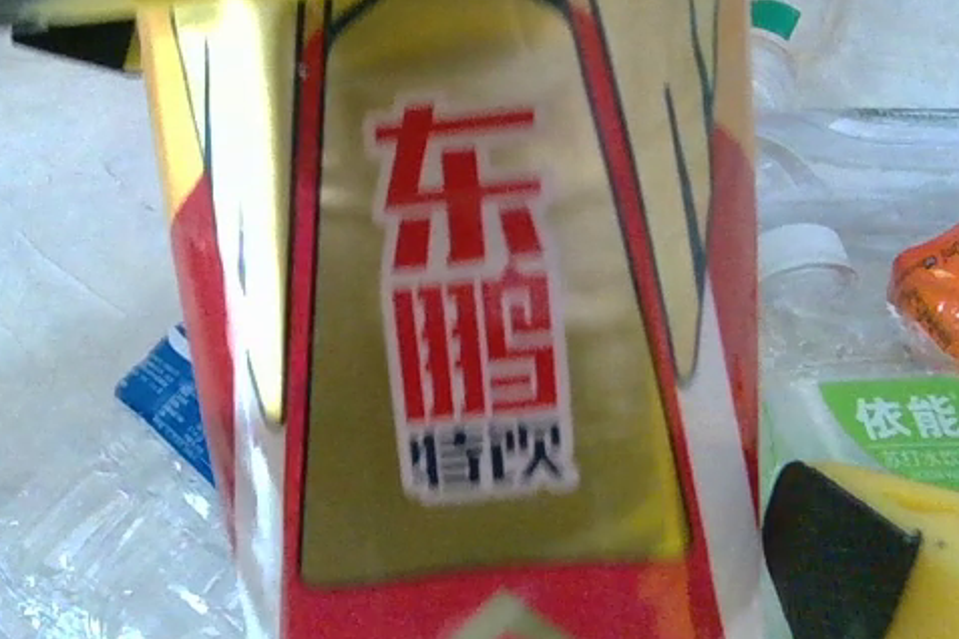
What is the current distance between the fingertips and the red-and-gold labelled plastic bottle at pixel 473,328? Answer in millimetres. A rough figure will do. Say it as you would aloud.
thirty-six millimetres
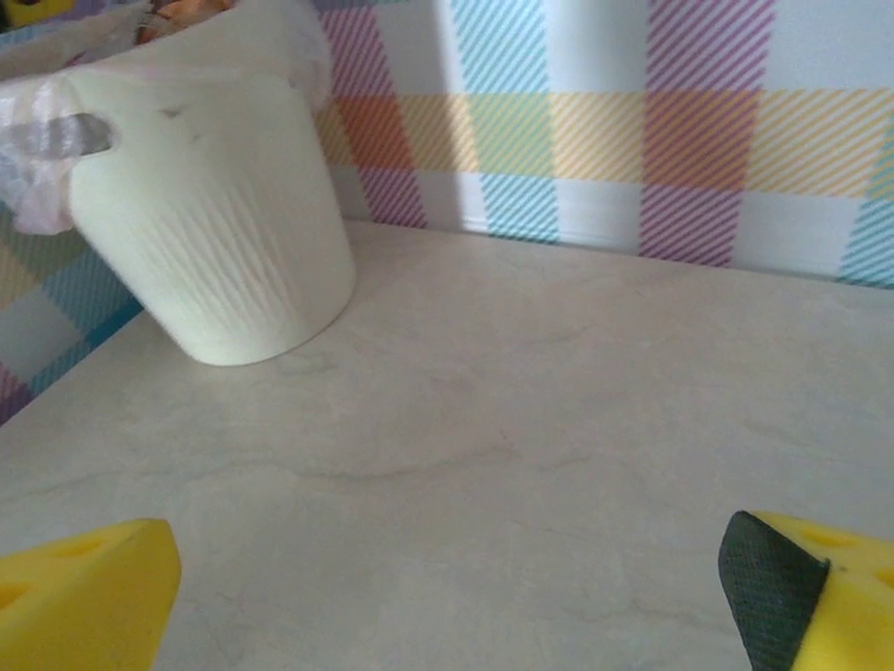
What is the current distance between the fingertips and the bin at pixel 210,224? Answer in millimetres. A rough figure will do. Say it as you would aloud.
four hundred two millimetres
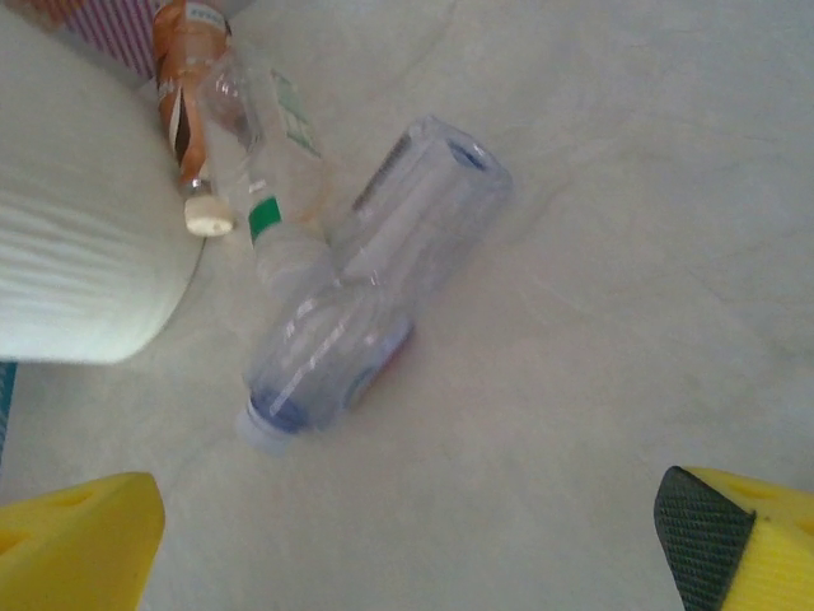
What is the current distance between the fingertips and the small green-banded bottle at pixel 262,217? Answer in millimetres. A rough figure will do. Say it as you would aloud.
two hundred eleven millimetres
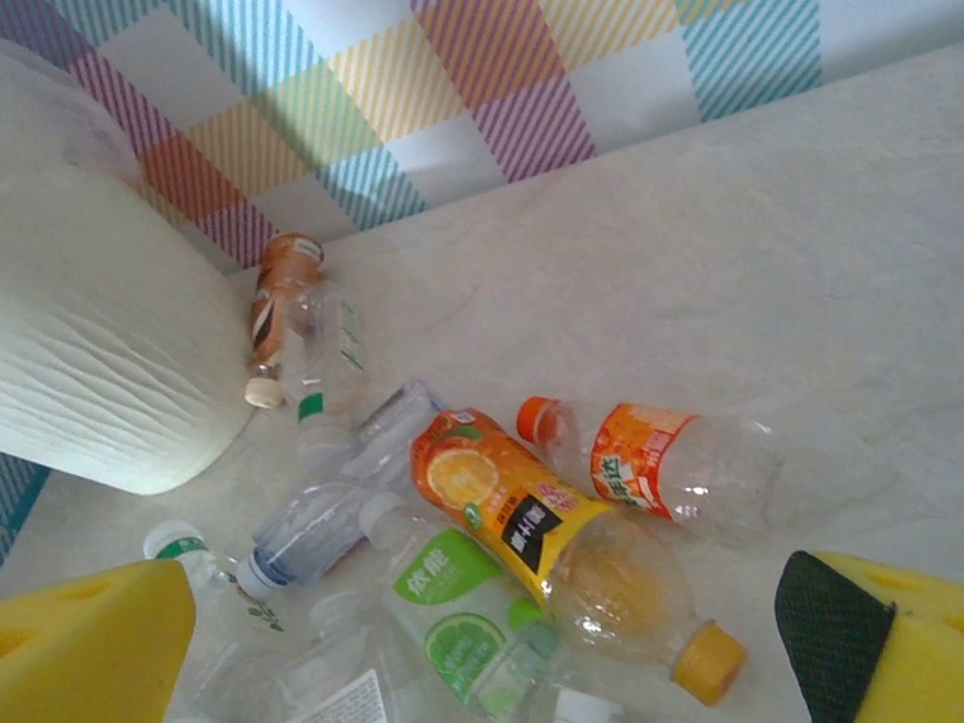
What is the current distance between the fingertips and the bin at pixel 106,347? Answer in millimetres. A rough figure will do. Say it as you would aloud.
four hundred thirty-six millimetres
